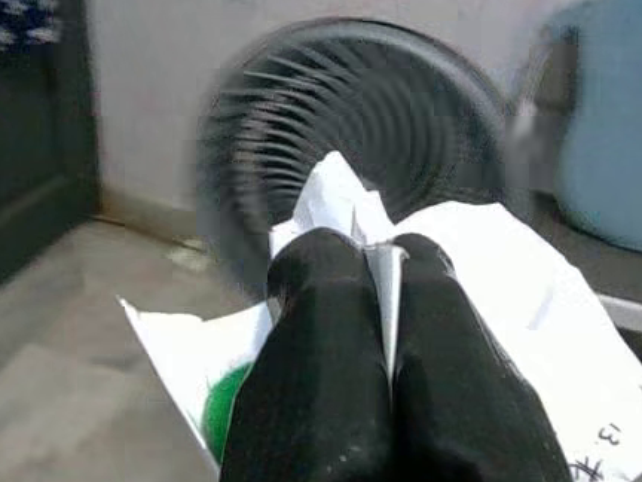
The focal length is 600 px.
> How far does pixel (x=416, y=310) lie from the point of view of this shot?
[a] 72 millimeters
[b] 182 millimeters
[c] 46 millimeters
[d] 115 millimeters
a
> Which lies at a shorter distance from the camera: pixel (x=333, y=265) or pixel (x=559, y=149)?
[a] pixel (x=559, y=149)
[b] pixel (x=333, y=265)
b
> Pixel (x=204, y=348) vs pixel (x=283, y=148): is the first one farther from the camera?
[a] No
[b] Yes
a
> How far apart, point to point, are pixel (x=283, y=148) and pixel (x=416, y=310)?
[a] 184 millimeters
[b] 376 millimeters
b
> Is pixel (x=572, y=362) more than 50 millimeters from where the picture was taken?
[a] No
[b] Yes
b
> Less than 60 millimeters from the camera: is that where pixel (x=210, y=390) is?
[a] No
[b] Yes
a
